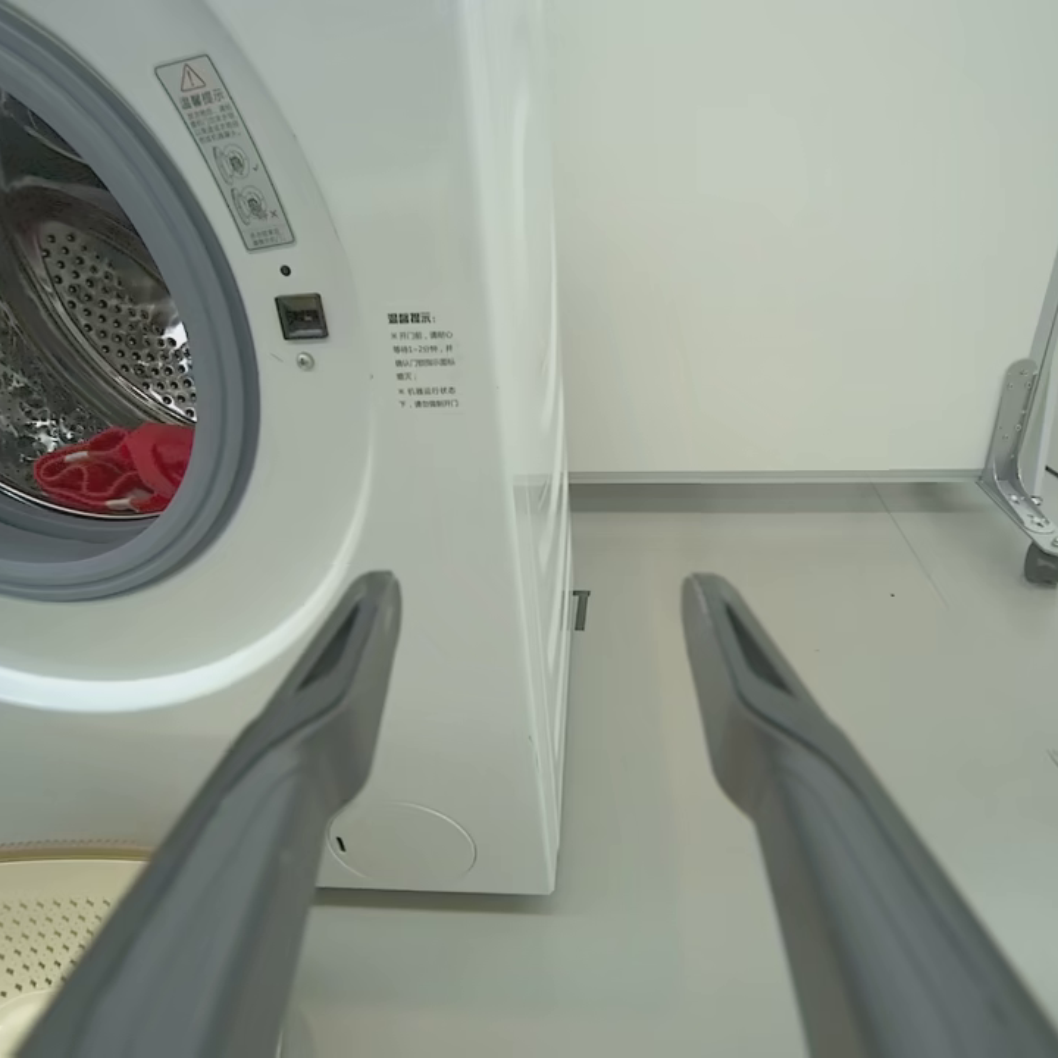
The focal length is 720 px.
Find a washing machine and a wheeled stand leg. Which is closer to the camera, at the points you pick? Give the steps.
Washing machine: at (65, 328), depth ≈ 71.1 cm
Wheeled stand leg: at (1051, 545), depth ≈ 82.6 cm
Compare the depths: 71.1 < 82.6
Closer: washing machine
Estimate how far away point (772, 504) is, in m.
1.08
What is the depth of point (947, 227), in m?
0.79
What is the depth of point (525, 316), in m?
0.39
